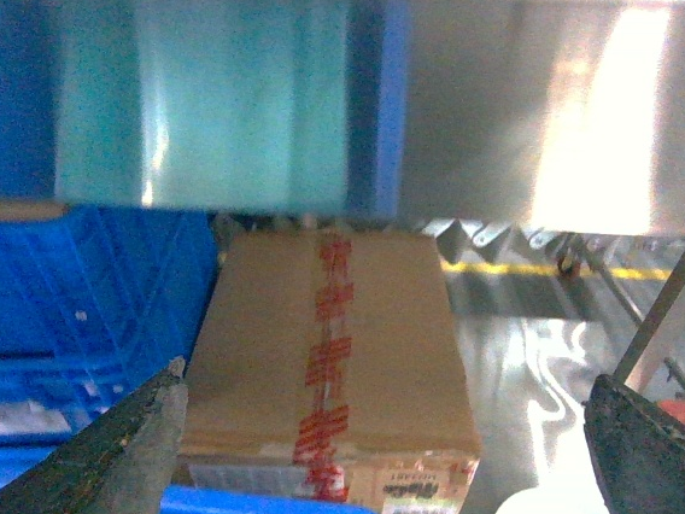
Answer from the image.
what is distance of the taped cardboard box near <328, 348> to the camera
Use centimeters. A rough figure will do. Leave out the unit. 68
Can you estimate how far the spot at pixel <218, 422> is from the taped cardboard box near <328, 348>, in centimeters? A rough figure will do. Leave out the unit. 18
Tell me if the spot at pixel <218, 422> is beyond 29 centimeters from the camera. yes
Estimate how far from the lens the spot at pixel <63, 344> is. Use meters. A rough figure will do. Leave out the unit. 0.47
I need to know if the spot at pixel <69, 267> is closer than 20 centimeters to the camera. no
